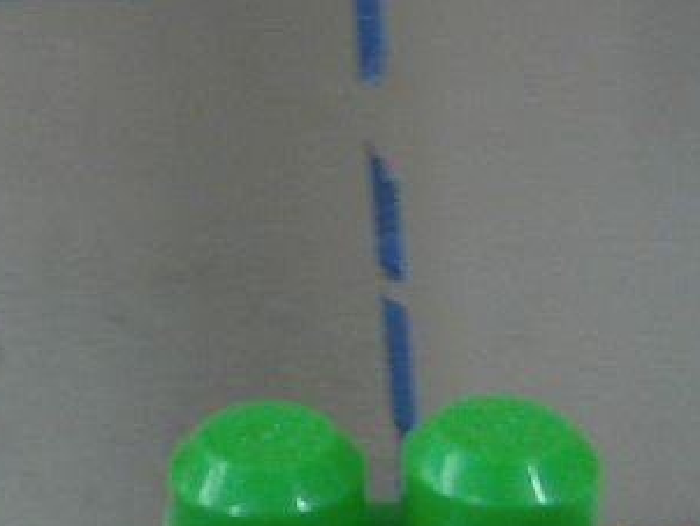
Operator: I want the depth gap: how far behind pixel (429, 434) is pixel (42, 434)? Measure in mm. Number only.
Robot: 265
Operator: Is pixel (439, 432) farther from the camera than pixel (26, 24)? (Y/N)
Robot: N
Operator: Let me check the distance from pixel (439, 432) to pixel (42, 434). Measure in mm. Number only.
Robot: 298
